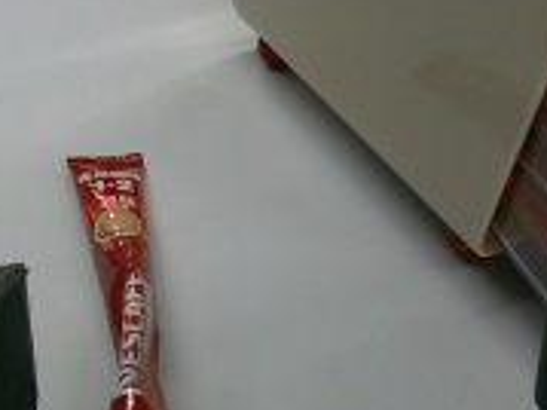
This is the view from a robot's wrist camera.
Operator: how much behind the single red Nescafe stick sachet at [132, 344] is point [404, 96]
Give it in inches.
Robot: 1.6
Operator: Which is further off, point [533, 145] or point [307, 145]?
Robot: point [307, 145]
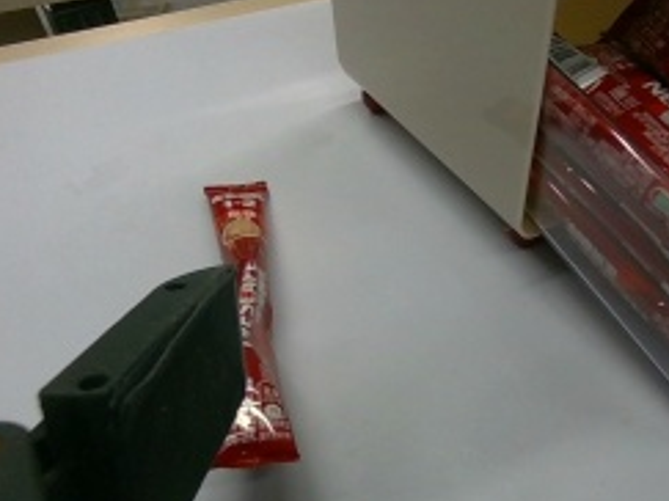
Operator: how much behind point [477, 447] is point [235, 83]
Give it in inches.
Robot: 7.3
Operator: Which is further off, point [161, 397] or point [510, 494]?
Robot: point [510, 494]
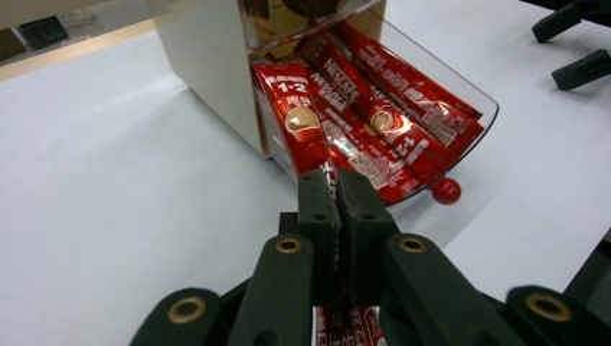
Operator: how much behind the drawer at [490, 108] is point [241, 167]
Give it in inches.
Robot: 2.2
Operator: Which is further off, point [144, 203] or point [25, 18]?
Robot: point [25, 18]
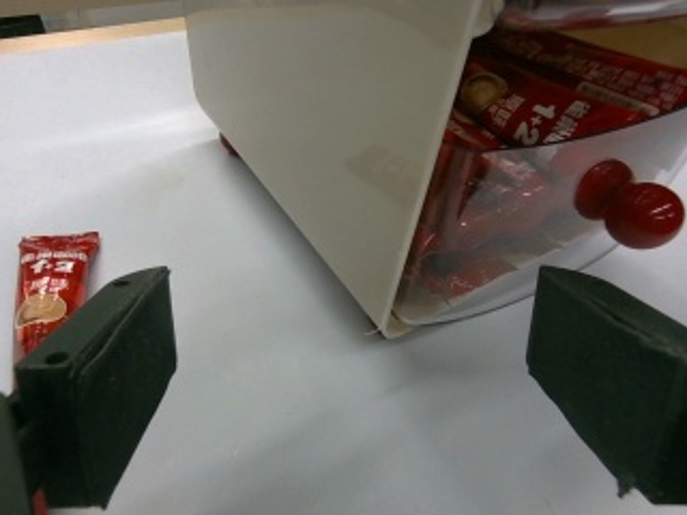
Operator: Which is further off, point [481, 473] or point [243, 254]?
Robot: point [243, 254]
